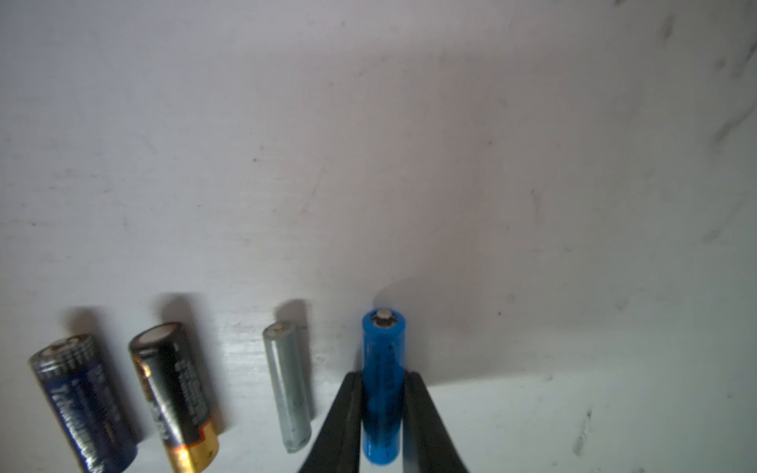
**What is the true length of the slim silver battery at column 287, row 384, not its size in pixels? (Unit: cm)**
Looks like 4.5cm.

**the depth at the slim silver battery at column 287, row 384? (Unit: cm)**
8.7cm, roughly.

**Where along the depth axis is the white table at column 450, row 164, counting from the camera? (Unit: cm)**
The camera is 7.9cm from the white table at column 450, row 164.

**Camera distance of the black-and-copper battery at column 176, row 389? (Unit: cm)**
Estimated at 8.3cm.

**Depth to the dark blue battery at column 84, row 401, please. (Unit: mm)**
Its depth is about 85mm.

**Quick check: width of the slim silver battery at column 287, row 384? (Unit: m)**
Approximately 0.011m.

